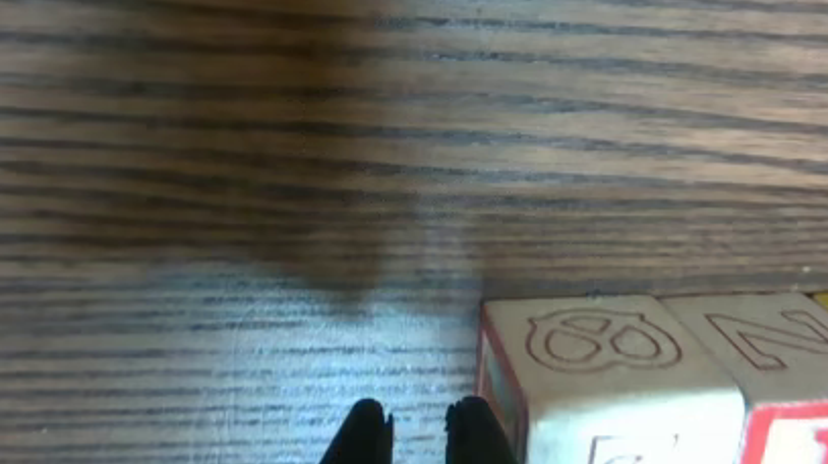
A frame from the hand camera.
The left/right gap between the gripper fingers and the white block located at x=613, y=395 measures 0.028 m to the right.
